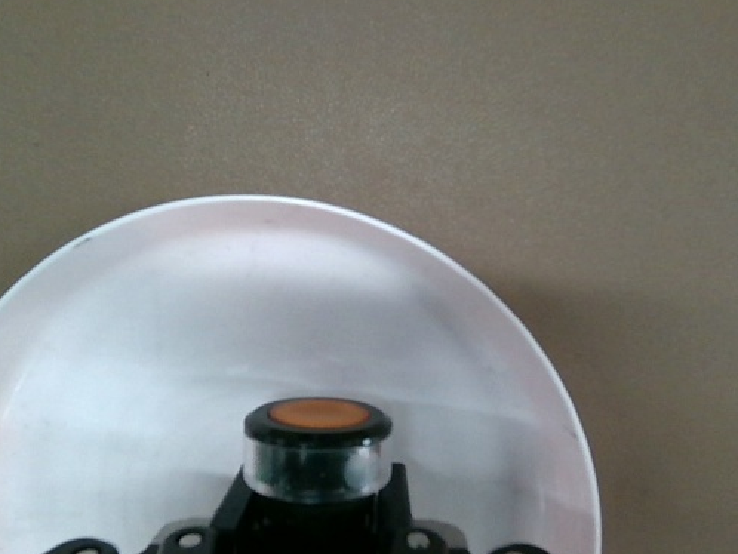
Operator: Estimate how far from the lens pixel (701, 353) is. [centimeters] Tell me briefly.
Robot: Close to 16.4 centimetres.
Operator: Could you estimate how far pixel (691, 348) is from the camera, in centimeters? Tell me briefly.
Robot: About 16.4 centimetres.
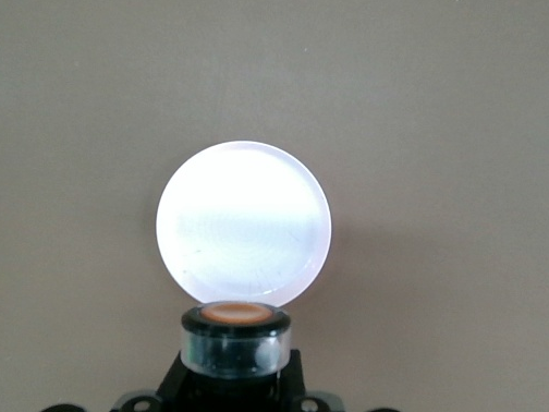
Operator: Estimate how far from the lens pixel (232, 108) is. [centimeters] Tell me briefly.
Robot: Close to 44.9 centimetres.
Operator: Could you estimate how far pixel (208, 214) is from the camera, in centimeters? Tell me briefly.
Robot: About 45.7 centimetres.
